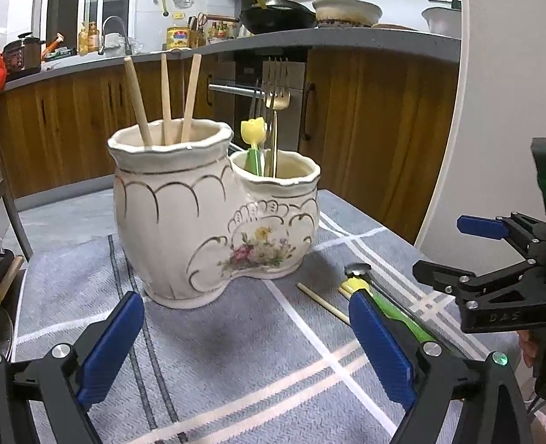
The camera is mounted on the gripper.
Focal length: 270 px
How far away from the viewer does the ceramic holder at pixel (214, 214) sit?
166mm
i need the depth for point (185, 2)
1479mm
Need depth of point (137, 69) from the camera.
1187mm
